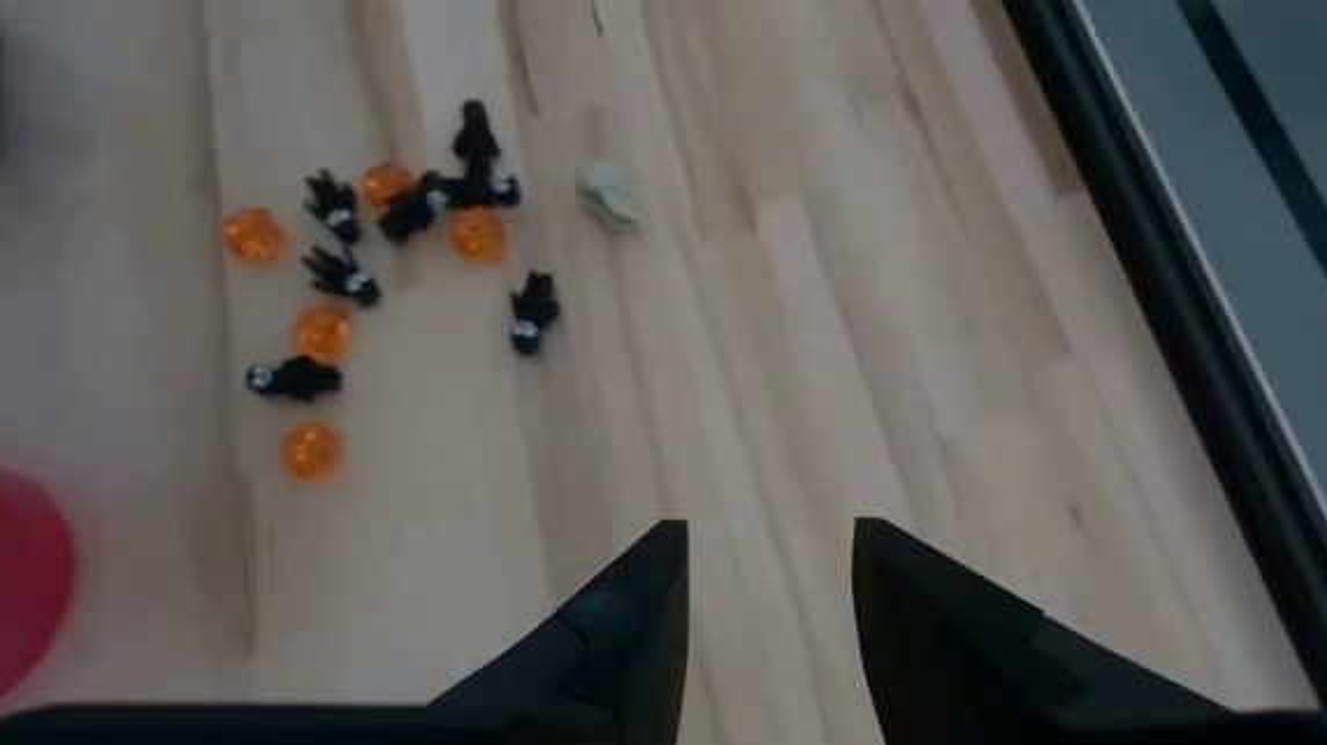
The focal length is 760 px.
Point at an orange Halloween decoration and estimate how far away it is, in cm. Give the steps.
Location: (256, 235)
Edges: (223, 236), (286, 236)
Span in the image = 286 - 223 = 63 px
True span ≈ 2.6 cm
Distance = focal length * true span / span in the image = 760 * 2.6 / 63 = 31.4 cm
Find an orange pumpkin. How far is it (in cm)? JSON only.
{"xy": [479, 230], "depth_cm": 33.1}
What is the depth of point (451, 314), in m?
0.325
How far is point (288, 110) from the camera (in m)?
0.354
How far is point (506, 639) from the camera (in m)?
0.286
